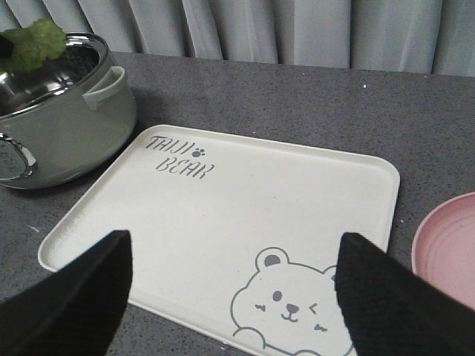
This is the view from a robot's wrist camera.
Query: Is the round pink plate beyond where the jaws end up after a 90 mm advance along their pointing direction?
a: Yes b: No
Result: a
Query: How much more forward travel do the fingers need to be level with the tray @ (x=236, y=220)?
a: 282 mm b: 430 mm
Result: a
Query: What lateral offset separates the round pink plate from the gripper's fingertips?
a: right 205 mm b: left 205 mm
Result: a
